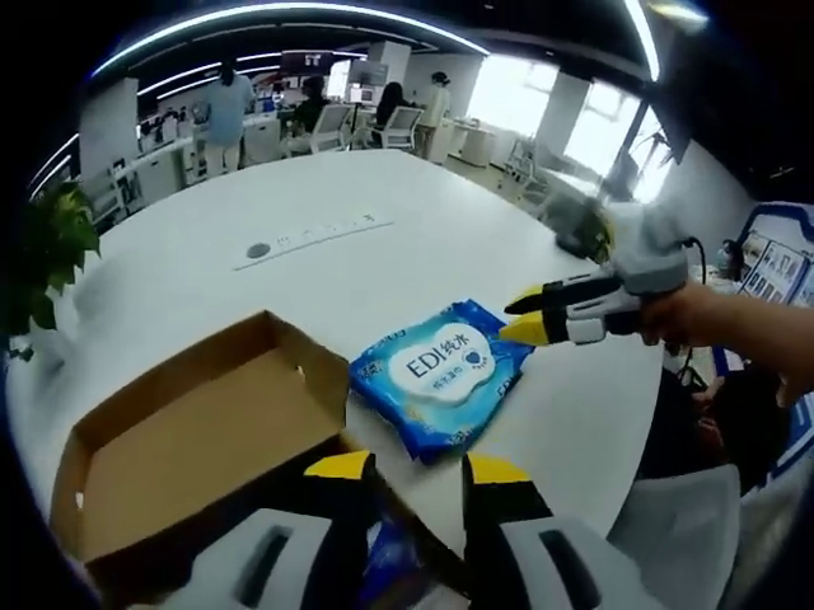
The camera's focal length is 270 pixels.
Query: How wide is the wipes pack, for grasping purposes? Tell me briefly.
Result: Approximately 0.12 m.
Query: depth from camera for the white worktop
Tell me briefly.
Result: 0.30 m or so.
